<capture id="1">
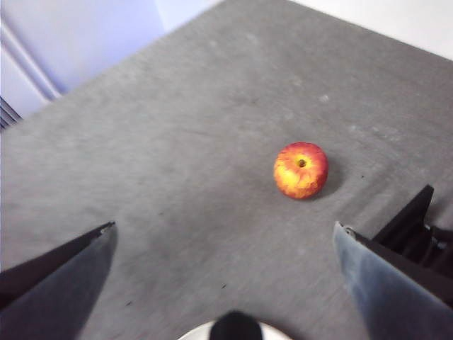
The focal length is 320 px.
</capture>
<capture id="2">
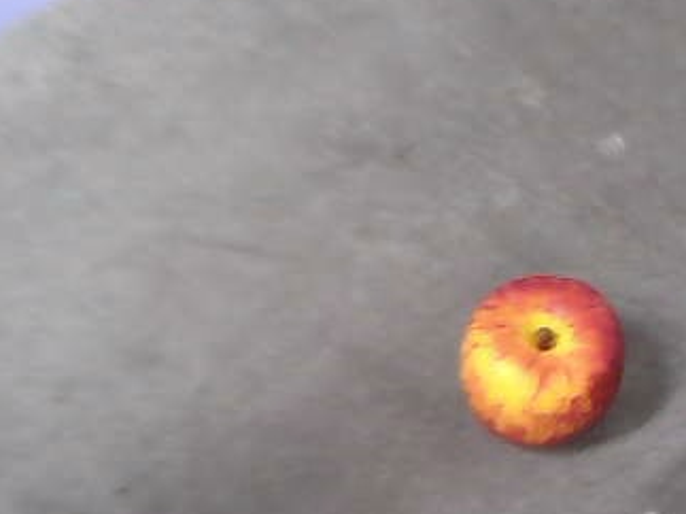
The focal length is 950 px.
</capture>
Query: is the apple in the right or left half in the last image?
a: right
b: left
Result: a
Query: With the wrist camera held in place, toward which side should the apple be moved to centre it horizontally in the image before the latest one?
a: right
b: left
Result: b
